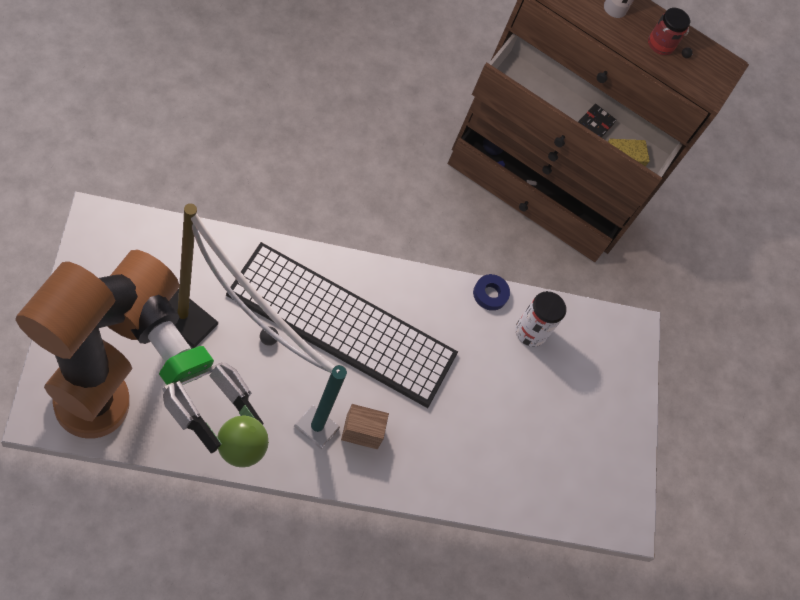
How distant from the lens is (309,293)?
7.140 ft

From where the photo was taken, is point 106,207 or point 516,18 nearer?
point 106,207

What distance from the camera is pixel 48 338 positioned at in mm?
1666

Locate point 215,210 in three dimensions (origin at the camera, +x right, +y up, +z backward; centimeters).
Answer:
(-51.5, 25.0, -320.8)

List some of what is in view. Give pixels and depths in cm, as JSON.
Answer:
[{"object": "block", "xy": [365, 426], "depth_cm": 203.8}]

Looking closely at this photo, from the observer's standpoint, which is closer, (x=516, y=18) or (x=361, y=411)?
(x=361, y=411)

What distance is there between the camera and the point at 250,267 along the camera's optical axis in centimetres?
217.5

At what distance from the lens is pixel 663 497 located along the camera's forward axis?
3108 mm

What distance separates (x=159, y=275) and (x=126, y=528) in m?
1.188

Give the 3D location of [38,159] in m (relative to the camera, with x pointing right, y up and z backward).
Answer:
(-0.996, 0.387, -3.166)

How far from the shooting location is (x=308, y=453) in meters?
2.060

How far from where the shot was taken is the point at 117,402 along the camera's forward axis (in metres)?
1.994

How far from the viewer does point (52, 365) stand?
2.035m

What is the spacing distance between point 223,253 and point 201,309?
34.1 centimetres

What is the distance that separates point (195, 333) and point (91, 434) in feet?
0.863

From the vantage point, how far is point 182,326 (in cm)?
209.9

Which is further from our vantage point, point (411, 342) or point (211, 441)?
point (411, 342)

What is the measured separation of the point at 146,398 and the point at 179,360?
0.317 m
